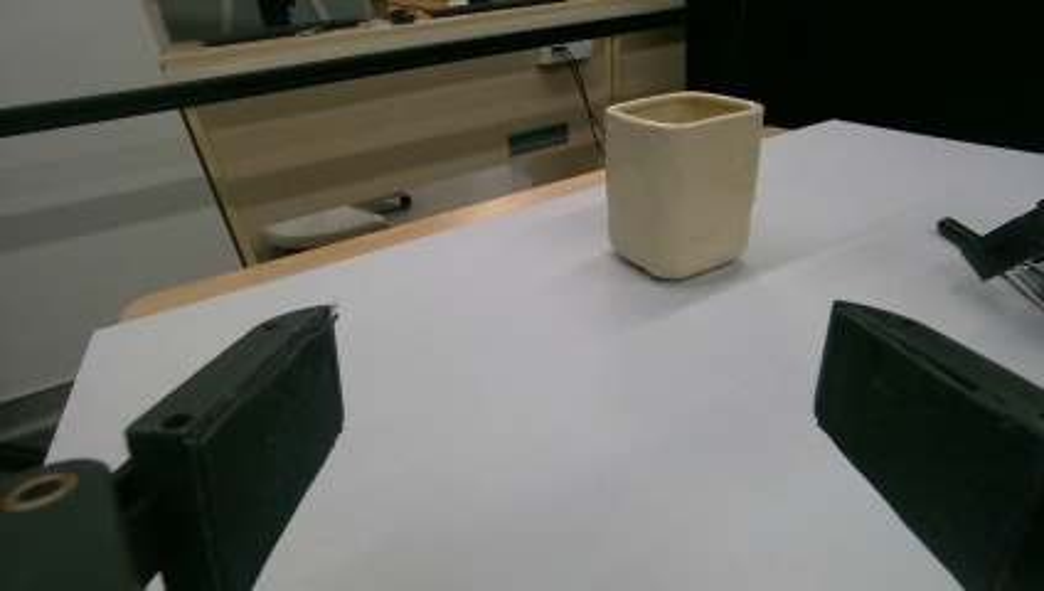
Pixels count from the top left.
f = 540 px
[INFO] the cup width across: 9.6 centimetres.
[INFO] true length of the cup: 13.5 centimetres.
